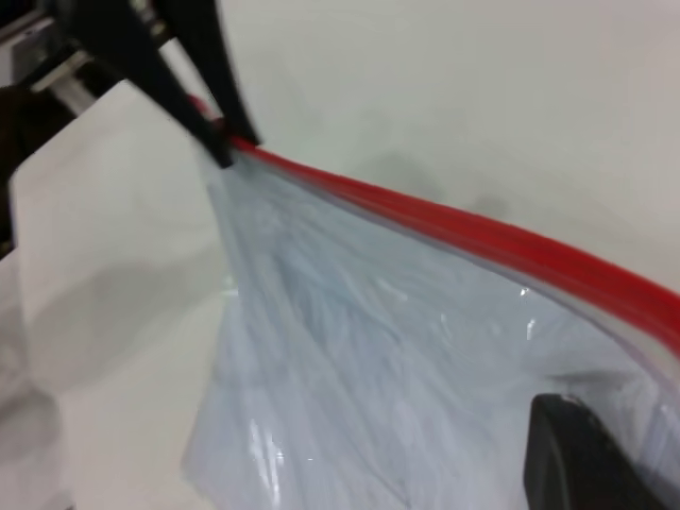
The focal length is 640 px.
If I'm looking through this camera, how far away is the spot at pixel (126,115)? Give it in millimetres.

709mm

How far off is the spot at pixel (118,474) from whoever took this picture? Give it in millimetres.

414mm

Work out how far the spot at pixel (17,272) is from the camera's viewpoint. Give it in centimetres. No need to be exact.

64cm

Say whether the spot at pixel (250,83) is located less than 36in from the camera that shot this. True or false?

true

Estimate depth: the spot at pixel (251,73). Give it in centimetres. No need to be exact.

62cm

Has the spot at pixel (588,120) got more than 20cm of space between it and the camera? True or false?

true

